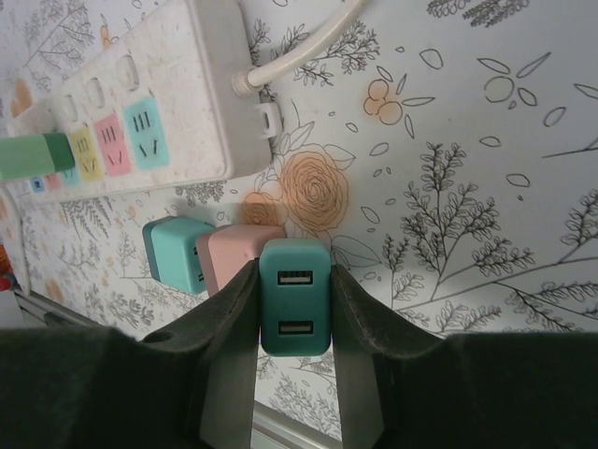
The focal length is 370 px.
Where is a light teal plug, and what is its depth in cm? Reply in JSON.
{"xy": [173, 253], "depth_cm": 22.0}
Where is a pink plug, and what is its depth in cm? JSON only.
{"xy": [245, 250], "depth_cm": 17.5}
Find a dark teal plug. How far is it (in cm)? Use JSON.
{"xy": [293, 310], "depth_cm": 13.0}
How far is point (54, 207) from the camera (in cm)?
41.3
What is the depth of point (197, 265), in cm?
22.4
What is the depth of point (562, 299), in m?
0.12
